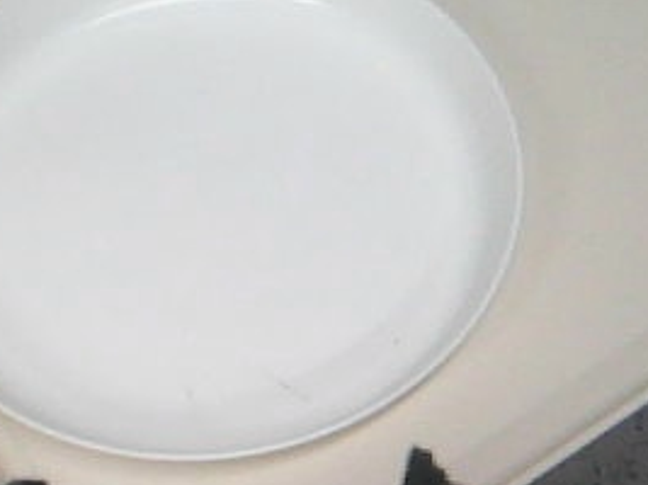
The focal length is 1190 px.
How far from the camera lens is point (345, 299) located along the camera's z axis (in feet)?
1.108

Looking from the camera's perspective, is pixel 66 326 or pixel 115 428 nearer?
pixel 115 428

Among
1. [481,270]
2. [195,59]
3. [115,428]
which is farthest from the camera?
[195,59]

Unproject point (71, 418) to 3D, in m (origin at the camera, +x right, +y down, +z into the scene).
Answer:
(-0.067, 0.047, 0.311)

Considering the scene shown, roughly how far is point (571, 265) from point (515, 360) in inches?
1.39

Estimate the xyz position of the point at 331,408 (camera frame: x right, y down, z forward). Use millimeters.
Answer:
(2, 44, 315)

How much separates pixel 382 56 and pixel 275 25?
0.038m

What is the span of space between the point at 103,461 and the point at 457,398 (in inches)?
3.83

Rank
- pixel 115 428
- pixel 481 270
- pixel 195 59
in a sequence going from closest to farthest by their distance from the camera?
pixel 115 428, pixel 481 270, pixel 195 59

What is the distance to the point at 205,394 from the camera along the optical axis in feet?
1.057

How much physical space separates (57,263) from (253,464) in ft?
0.281

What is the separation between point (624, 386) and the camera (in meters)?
0.326

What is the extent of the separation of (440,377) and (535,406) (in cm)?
2.6

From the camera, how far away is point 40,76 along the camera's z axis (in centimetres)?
38.0

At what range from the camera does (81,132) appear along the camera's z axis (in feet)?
1.214

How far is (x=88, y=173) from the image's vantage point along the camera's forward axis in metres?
0.362

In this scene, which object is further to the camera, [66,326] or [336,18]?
[336,18]

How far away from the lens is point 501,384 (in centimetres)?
32.7

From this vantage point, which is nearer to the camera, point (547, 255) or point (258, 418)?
point (258, 418)

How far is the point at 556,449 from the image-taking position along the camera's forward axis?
1.028 ft

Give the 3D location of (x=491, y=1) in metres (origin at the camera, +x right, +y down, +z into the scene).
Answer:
(0.054, -0.079, 0.400)

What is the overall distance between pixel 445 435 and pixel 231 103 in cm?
12.7

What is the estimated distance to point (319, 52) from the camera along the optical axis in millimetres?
385
